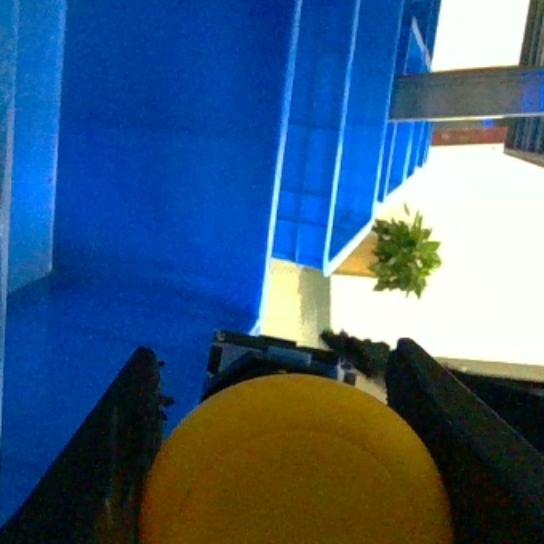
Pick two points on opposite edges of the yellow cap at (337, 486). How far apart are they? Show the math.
True size ≈ 3.6 cm
Edge pixels: (146, 486), (442, 486)
Size in the image = 442 − 146 = 296 px
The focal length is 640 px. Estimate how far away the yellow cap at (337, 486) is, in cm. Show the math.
Distance from the camera = focal length × true size ÷ size in the image = 640 × 3.6 ÷ 296 = 7.8 cm
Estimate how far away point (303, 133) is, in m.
0.63
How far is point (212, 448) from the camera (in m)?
0.07
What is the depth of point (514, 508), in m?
0.07
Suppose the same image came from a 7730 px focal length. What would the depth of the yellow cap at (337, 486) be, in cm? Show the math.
Distance from the camera = focal length × true size ÷ size in the image = 7730 × 3.6 ÷ 296 = 94.0 cm
